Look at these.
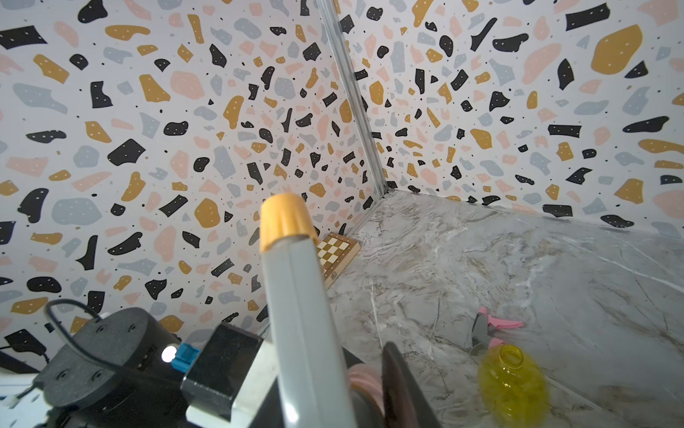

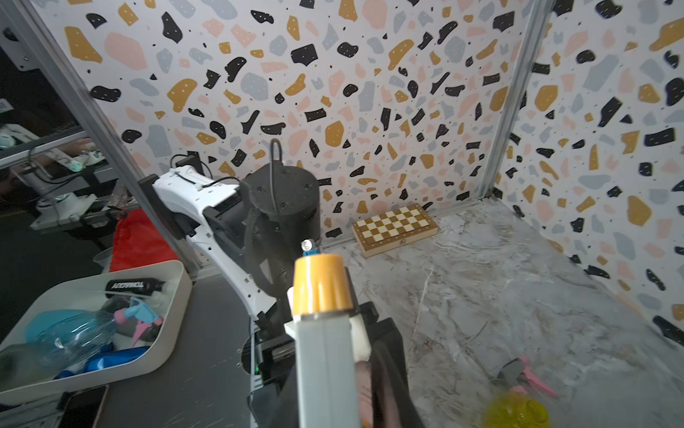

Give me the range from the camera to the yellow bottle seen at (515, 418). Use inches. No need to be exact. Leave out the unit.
15
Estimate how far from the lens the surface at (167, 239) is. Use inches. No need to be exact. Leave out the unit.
26
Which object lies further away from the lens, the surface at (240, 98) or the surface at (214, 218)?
surface at (240, 98)
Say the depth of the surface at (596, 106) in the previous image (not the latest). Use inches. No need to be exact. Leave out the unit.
18
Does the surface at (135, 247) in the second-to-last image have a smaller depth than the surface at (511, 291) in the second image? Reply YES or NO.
YES
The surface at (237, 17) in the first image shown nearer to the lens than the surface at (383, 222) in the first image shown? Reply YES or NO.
YES
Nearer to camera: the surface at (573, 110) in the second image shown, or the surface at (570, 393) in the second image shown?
surface at (570, 393) in the second image shown
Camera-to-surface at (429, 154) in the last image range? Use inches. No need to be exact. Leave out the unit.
31
